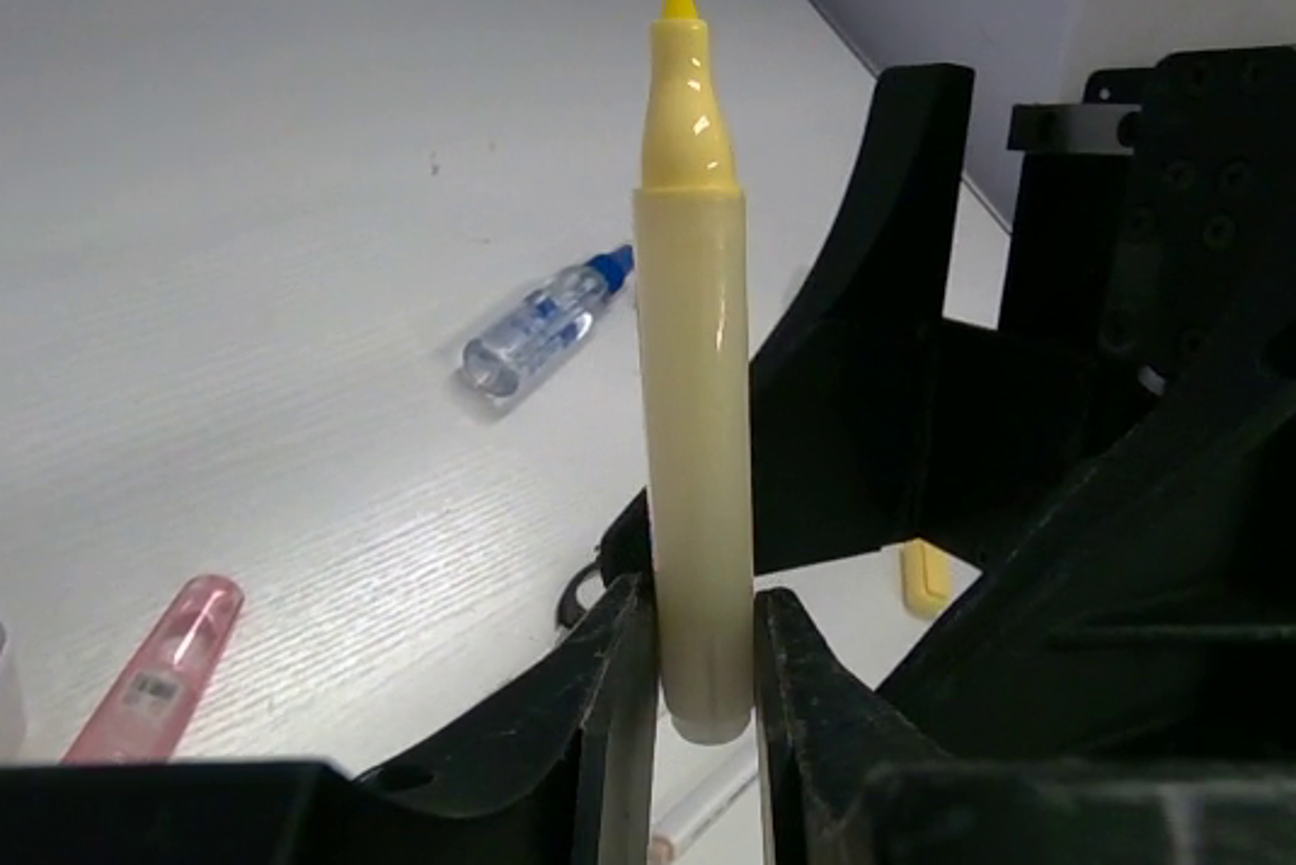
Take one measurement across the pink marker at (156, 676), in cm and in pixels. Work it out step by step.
Physical size: about 2.5 cm
Endpoints: (132, 660), (196, 703)
Size in the image = sqrt((196 - 132)^2 + (703 - 660)^2) = 77 px
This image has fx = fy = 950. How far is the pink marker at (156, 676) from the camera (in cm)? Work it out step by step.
Distance = focal length * physical size / size in the image = 950 * 2.5 / 77 = 30.8 cm
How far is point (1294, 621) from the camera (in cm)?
13.1
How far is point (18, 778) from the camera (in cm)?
3.4
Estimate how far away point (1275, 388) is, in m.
0.112
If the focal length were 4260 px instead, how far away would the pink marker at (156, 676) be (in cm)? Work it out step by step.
Distance = focal length * physical size / size in the image = 4260 * 2.5 / 77 = 138.3 cm
